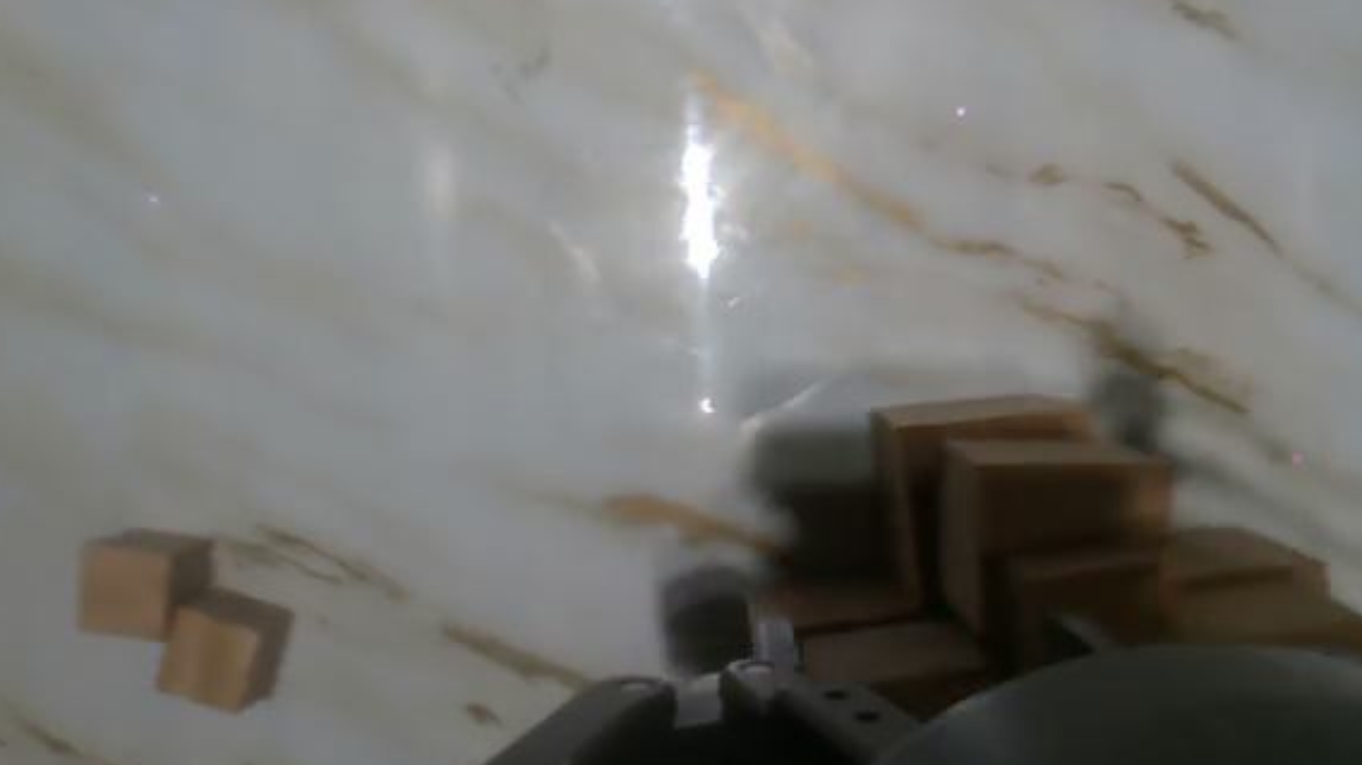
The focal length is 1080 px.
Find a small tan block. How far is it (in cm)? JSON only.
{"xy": [145, 564], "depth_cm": 35.9}
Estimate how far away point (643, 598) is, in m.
0.392
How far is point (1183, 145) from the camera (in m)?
0.382
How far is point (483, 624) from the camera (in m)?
0.392
